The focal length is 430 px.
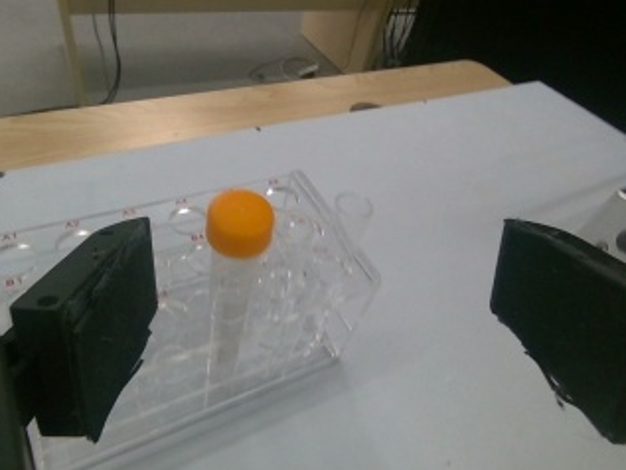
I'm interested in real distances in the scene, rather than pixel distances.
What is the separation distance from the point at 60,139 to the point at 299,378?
0.941 feet

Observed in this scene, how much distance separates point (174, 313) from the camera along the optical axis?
158 millimetres

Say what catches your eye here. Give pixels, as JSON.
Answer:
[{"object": "clear plastic tube rack", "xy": [277, 295]}]

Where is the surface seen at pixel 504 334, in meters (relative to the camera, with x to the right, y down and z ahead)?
(0.119, 0.062, 0.277)

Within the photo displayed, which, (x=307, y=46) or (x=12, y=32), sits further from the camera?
(x=307, y=46)

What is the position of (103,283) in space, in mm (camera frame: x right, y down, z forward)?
(-35, 8, 69)

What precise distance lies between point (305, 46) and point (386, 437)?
87.43 inches

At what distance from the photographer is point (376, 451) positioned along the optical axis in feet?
0.690

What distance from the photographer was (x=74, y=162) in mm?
303

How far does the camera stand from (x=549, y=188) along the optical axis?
40.1 centimetres

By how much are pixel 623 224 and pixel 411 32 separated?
139.4 cm

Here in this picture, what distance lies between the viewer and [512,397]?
246 millimetres

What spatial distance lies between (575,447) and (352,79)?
1.389 ft

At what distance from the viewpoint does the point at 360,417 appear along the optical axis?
0.723ft

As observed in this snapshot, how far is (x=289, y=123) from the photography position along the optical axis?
1.284 feet

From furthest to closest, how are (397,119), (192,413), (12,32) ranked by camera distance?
(12,32) > (397,119) > (192,413)

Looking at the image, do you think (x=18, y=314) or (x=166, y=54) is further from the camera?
(x=166, y=54)

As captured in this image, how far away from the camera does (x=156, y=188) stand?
30.1cm
